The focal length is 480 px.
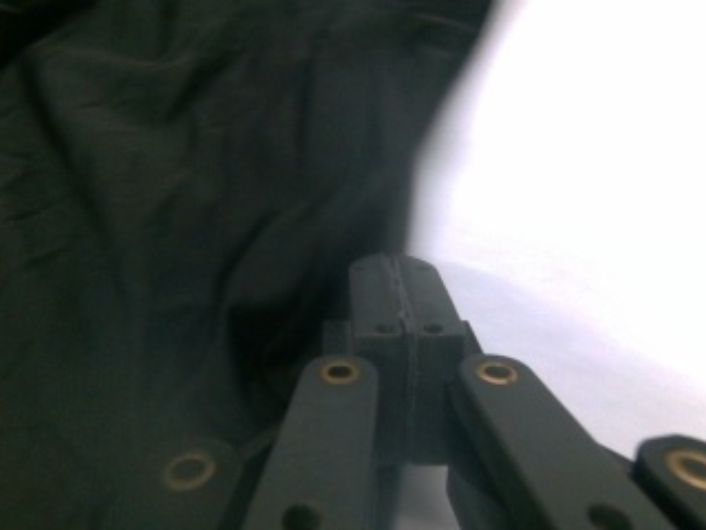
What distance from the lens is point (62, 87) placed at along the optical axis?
19.7 centimetres

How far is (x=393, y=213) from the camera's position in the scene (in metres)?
0.14

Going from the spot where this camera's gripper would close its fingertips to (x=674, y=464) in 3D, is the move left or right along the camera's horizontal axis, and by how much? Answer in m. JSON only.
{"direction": "right", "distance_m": 0.029}

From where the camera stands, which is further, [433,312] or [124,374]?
[124,374]

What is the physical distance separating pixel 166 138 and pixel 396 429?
0.15 m

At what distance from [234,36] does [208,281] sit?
0.11 metres

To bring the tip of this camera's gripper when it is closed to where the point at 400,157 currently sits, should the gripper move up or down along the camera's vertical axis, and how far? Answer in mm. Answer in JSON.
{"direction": "up", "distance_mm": 42}

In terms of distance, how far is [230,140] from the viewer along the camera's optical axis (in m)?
0.18

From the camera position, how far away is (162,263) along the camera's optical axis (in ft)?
0.52

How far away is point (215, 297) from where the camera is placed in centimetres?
14.7

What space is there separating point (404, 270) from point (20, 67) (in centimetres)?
20.7

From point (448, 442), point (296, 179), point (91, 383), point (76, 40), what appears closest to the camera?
point (448, 442)

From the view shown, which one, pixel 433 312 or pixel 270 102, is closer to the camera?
pixel 433 312

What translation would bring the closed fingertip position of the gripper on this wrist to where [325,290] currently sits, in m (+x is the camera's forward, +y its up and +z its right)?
(0.027, -0.001, -0.015)

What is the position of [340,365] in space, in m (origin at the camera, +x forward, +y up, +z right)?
(0.073, -0.015, -0.002)

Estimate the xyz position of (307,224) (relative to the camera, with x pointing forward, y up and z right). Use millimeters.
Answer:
(154, 13, -15)

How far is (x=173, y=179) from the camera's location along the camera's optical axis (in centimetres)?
17.4

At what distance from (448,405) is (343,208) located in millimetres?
88

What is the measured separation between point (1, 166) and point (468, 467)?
207mm

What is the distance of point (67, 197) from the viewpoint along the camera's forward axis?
0.589 ft

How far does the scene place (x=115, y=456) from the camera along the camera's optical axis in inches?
4.46

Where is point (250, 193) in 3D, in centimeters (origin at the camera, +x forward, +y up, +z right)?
(16.7, 2.5, -3.6)

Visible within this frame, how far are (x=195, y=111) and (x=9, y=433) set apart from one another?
0.13 meters

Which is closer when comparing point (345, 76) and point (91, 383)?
point (91, 383)

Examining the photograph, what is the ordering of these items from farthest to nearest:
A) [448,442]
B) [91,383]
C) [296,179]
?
[296,179] > [91,383] > [448,442]

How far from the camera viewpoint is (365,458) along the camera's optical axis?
0.05 meters

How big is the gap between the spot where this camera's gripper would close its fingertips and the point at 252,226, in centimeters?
6.6
